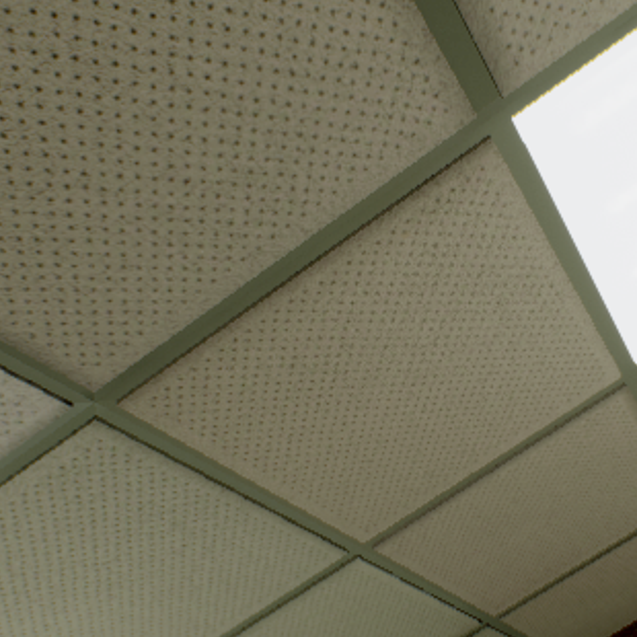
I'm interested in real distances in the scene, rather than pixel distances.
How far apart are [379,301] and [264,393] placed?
0.35 m

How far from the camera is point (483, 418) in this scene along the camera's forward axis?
1.78 meters

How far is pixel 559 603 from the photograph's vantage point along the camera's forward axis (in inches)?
107

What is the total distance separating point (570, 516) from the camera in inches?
88.9

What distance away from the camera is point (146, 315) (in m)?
1.35

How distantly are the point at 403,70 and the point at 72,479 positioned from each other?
44.9 inches

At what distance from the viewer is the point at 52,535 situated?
1.70 meters

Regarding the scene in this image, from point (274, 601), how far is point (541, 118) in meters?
1.70

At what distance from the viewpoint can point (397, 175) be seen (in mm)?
1269

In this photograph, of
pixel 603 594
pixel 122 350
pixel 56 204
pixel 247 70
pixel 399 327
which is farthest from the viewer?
pixel 603 594

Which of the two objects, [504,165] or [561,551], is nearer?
[504,165]

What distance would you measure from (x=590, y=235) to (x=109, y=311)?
1.03 metres

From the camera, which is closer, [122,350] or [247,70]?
[247,70]

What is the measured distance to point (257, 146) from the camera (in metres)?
1.17

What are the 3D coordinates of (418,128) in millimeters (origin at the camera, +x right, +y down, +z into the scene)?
(189, -346, 1200)

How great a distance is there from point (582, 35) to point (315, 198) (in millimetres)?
572

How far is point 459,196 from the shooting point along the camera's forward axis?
1307 millimetres

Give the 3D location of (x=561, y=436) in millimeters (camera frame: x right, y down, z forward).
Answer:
(756, 368, 1924)

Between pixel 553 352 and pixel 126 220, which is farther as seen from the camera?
pixel 553 352

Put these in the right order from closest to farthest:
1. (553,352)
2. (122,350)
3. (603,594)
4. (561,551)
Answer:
1. (122,350)
2. (553,352)
3. (561,551)
4. (603,594)

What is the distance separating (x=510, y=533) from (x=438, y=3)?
70.4 inches

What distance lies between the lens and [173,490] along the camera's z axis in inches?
66.6

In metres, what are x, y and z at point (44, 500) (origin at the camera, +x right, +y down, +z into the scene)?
(-0.60, 0.41, 1.62)
